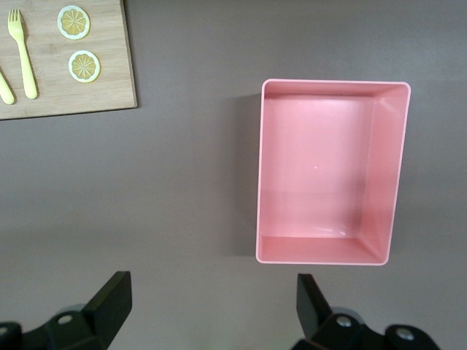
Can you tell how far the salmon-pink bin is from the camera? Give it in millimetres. 564
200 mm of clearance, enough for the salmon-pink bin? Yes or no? no
